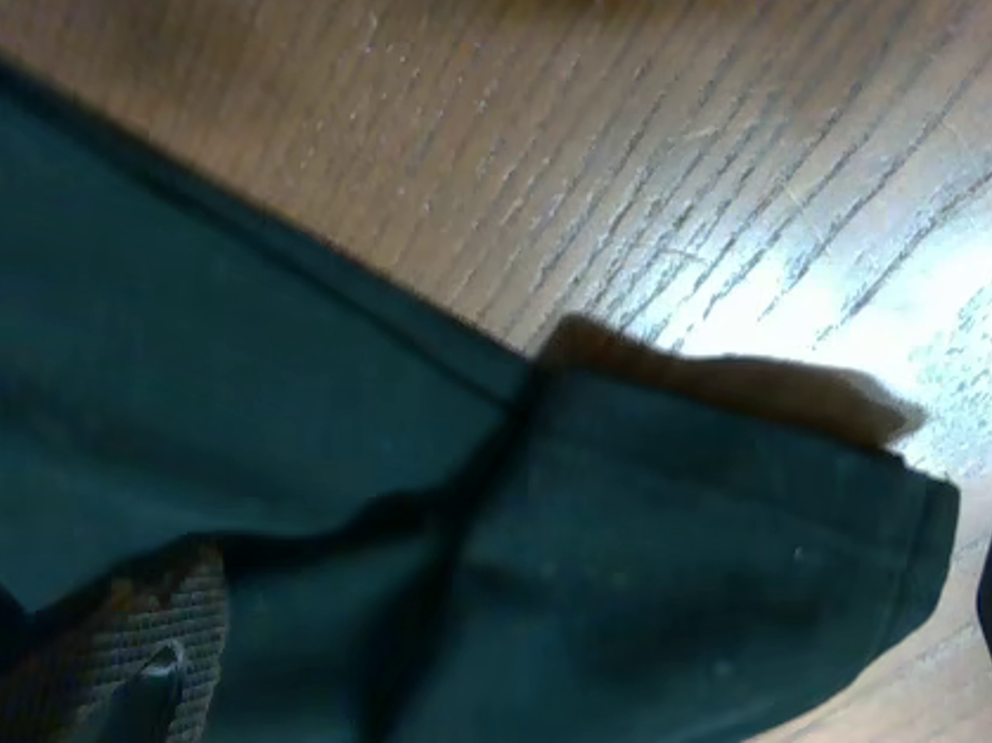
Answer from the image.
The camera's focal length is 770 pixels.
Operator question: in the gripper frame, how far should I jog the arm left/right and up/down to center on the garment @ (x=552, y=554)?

10 millimeters to the left / 50 millimeters down

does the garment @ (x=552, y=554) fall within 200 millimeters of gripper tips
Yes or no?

yes

